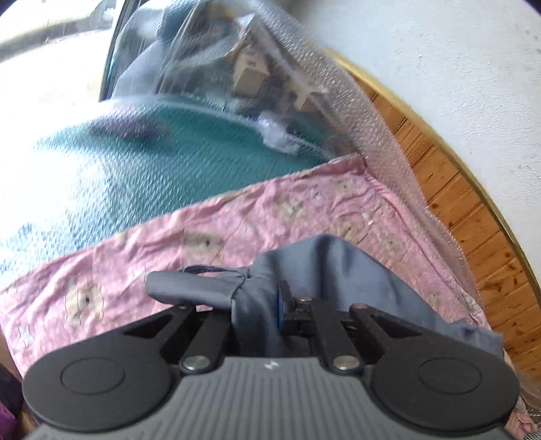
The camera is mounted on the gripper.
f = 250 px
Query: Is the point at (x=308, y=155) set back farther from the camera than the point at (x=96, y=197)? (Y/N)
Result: Y
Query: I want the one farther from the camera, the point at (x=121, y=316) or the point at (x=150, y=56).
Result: the point at (x=150, y=56)
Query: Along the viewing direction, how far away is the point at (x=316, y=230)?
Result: ~17.9 in
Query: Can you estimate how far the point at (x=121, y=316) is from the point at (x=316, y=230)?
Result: ~13.6 in
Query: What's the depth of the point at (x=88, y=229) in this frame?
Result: ~11.1 in
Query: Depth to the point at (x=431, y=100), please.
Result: ~17.2 in
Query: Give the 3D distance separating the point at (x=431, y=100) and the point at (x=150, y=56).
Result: ~26.3 in
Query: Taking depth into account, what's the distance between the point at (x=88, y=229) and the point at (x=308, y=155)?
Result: ~18.7 in
